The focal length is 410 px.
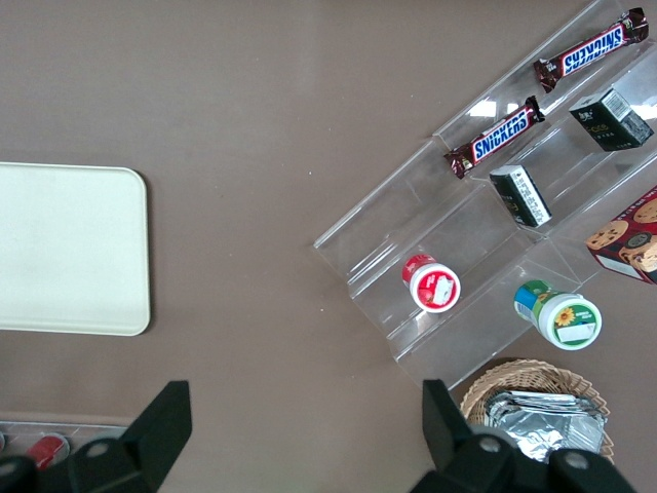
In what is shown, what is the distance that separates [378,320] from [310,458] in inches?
10.57

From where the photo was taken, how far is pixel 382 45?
1.849 feet

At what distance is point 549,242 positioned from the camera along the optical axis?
0.511 meters

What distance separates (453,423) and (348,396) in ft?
1.887

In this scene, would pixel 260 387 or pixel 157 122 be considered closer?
pixel 157 122

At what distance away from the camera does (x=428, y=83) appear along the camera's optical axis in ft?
1.875

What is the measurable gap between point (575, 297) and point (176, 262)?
1.728ft

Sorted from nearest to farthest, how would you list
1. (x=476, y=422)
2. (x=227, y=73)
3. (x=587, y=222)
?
1. (x=587, y=222)
2. (x=227, y=73)
3. (x=476, y=422)

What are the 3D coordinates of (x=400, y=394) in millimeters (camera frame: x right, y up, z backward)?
(105, -241, -649)

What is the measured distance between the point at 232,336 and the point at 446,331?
0.327 m

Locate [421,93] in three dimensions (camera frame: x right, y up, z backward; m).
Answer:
(0.122, 0.210, -0.573)

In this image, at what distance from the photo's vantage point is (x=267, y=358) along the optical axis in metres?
0.647

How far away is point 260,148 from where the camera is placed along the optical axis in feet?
1.945

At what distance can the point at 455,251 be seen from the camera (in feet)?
1.984

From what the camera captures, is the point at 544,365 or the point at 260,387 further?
the point at 260,387

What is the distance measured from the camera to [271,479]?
2.232ft

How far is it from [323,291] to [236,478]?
355 mm

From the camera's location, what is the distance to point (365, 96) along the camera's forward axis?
57.5 cm

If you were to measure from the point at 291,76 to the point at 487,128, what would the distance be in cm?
28.2

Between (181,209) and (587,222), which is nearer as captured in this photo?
(587,222)

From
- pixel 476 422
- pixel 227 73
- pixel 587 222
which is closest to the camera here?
pixel 587 222

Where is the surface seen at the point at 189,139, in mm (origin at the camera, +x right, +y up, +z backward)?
(-212, 152, -595)

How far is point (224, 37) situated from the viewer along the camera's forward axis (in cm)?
56.9
